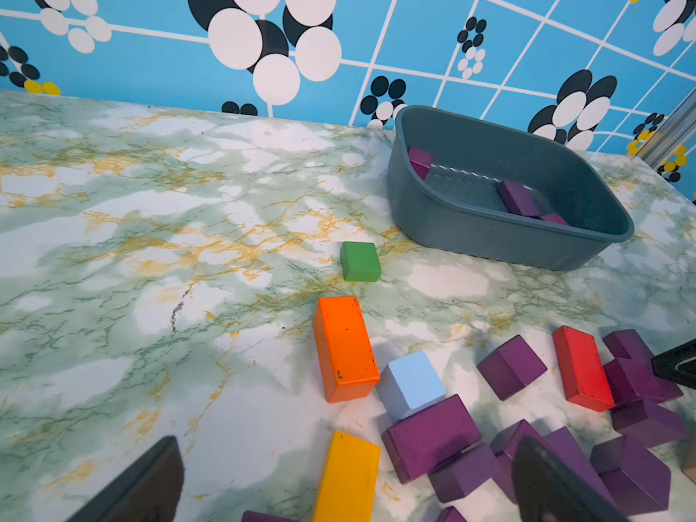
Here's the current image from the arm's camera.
how far should the hand go to the side and up or down to be in front of the yellow bar @ [346, 495]
I need it in m. 0.003 meters right, 0.098 meters down
how far do the fingers have to go forward to get to the purple cube @ [510, 367]
I need it in m. 0.123 meters
How far ahead of your fingertips is the green block @ [359, 256], counting only the way the gripper faces (m)? 0.200 meters
Is the purple cube @ [510, 367] on the gripper's right or left side? Right
Is the green block @ [359, 256] on the gripper's right or left side? Right
